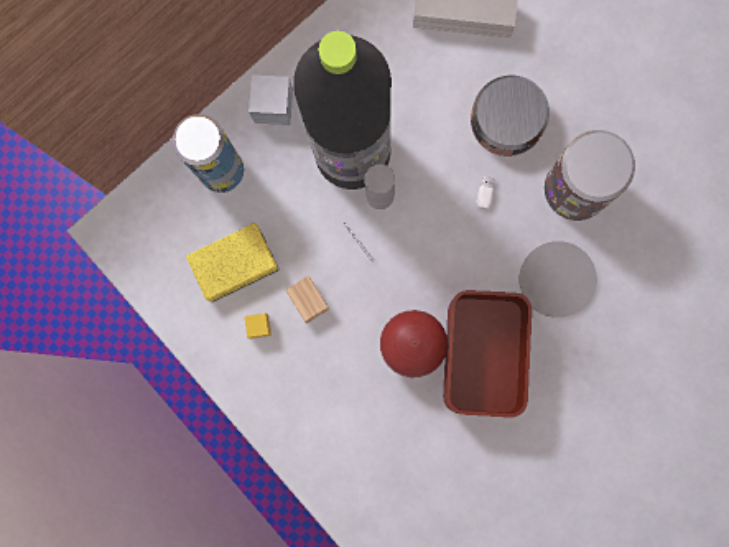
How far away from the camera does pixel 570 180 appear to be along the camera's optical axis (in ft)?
2.996

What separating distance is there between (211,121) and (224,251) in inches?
6.24

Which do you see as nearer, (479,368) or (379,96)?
(379,96)

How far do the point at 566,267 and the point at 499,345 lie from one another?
0.116 m

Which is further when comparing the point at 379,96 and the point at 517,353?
the point at 517,353

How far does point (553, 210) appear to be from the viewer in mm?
1014

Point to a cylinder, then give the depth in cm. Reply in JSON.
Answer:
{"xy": [380, 187], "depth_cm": 94.4}

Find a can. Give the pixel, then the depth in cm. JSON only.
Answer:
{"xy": [208, 152], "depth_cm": 90.2}

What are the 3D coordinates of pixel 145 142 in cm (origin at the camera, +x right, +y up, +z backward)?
(-43.5, 25.9, -176.8)

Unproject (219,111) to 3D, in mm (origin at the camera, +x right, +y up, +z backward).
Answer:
(-170, 189, -1047)

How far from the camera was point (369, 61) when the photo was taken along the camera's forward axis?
0.771 m

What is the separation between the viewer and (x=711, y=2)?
3.435 ft

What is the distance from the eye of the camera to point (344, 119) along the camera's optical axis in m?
0.788

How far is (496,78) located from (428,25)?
0.104 m

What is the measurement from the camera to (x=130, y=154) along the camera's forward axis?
1760mm

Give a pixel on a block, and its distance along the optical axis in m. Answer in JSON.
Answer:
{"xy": [306, 299], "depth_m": 0.993}

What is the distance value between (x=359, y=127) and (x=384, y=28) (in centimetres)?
29.8

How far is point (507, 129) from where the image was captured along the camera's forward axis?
0.998 metres

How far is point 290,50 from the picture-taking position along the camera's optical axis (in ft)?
3.458
